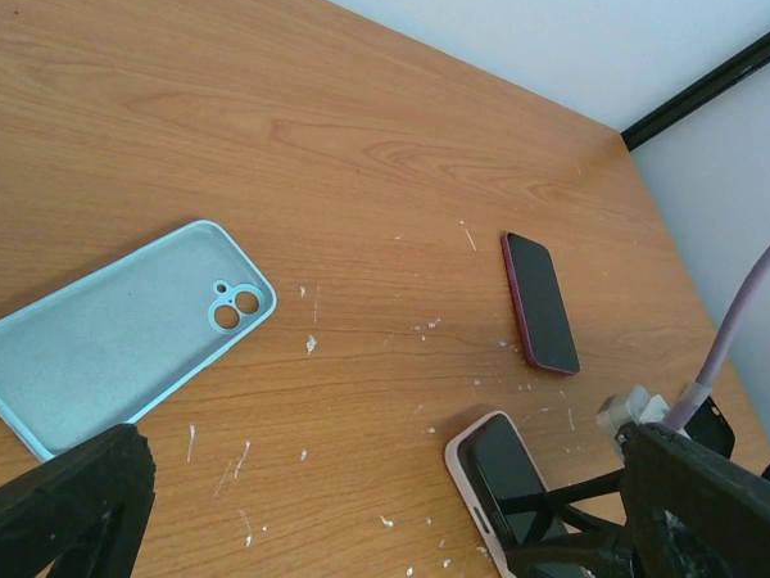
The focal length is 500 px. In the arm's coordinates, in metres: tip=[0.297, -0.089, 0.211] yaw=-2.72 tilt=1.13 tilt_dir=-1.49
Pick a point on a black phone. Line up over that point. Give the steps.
Black phone: pixel (547, 341)
Where the gripper would land: (144, 540)
Offset right in the image ≈ 0.316 m
Offset up in the image ≈ 0.184 m
Image right, in the arm's axes = (cos(yaw), sin(yaw)) = (cos(-2.72), sin(-2.72)) = (-0.912, -0.409)
Image up, in the arm's axes = (-sin(yaw), cos(yaw)) = (0.409, -0.912)
Move = offset right · image right + offset up · image up = 0.316 · (-0.912, -0.409) + 0.184 · (0.409, -0.912) = (-0.213, -0.297) m
New position = tip + move = (0.297, -0.089) + (-0.213, -0.297) = (0.084, -0.386) m
Length of the move = √((-0.213)² + (-0.297)²) = 0.365 m
Lined up before moving (within 0.02 m)? 0.365 ≥ 0.02, so no
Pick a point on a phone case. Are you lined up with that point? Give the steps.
Phone case: pixel (77, 365)
Where the gripper would land: (144, 540)
Offset right in the image ≈ -0.051 m
Offset up in the image ≈ 0.075 m
Image right, in the arm's axes = (cos(yaw), sin(yaw)) = (cos(-2.72), sin(-2.72)) = (-0.912, -0.409)
Image up, in the arm's axes = (-sin(yaw), cos(yaw)) = (0.409, -0.912)
Move = offset right · image right + offset up · image up = -0.051 · (-0.912, -0.409) + 0.075 · (0.409, -0.912) = (0.077, -0.048) m
New position = tip + move = (0.297, -0.089) + (0.077, -0.048) = (0.374, -0.137) m
Length of the move = √(0.077² + (-0.048)²) = 0.091 m
Lined up (within 0.02 m)? 0.091 ≥ 0.02, so no
